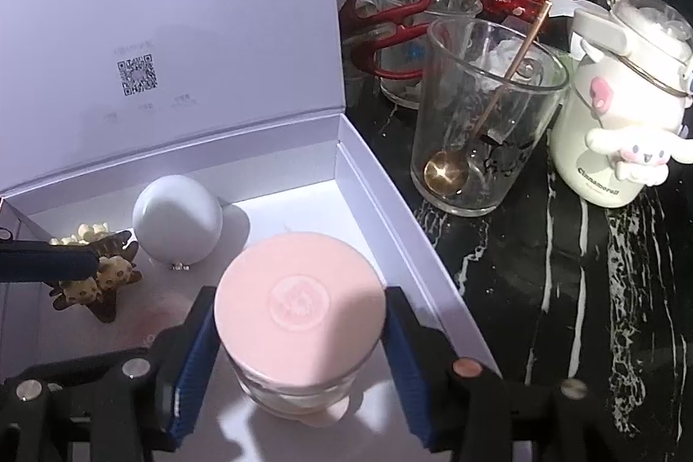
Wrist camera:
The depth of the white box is 15.6cm.
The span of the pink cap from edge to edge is 4.9cm.
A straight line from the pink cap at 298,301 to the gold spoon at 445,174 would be 15.6cm long.
